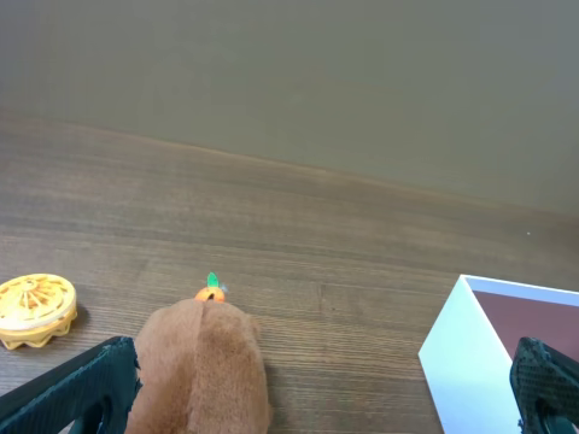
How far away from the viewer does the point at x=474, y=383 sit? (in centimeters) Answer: 23.8 centimeters
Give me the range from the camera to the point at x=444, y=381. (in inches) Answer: 10.8 inches
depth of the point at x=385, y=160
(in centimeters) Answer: 61.5 centimeters
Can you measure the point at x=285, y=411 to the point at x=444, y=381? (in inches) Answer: 4.6 inches
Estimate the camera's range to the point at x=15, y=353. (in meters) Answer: 0.268 meters
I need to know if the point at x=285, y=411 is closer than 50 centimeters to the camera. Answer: Yes
